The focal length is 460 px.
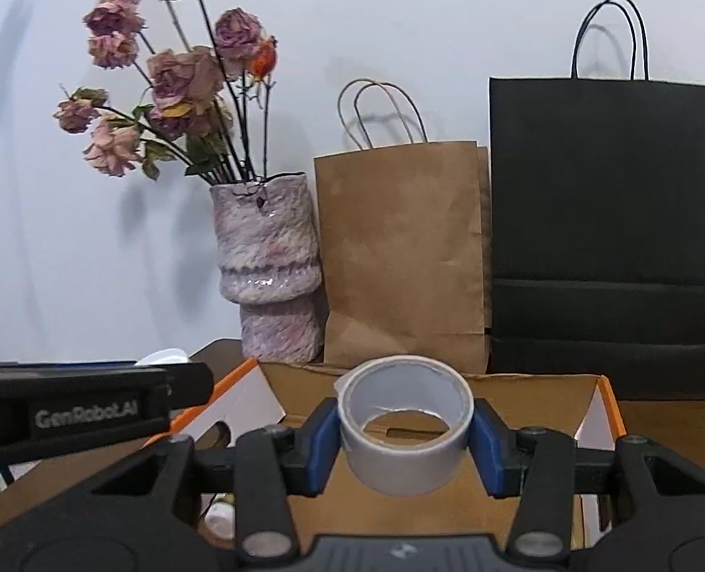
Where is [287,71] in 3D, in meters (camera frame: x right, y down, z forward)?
(-0.095, -0.292, 0.581)

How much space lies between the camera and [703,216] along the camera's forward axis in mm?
339

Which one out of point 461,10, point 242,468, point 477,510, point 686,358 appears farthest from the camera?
point 461,10

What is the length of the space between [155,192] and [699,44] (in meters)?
0.83

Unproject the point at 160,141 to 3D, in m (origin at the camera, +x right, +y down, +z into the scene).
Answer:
(-0.244, -0.180, 0.526)

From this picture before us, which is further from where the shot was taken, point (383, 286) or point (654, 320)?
point (383, 286)

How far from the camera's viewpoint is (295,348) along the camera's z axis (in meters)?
0.58

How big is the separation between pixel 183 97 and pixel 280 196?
163mm

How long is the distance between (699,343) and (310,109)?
545 millimetres

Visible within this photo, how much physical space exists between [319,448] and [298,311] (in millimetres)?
478

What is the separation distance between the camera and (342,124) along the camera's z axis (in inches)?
22.61

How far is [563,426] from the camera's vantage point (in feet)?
1.18

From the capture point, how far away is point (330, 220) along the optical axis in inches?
22.43

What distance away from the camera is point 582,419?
0.35 metres

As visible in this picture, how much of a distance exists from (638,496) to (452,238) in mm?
451

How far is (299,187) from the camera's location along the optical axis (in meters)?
0.55

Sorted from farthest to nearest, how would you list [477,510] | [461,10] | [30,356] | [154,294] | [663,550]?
[30,356]
[154,294]
[461,10]
[477,510]
[663,550]

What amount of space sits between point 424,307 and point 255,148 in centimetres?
32.1

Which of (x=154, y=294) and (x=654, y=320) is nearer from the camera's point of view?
(x=654, y=320)

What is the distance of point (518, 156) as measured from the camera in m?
0.41

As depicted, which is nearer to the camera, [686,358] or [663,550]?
[663,550]

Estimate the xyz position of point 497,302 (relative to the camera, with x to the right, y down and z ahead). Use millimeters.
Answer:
(144, 16, 448)

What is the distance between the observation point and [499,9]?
456 mm
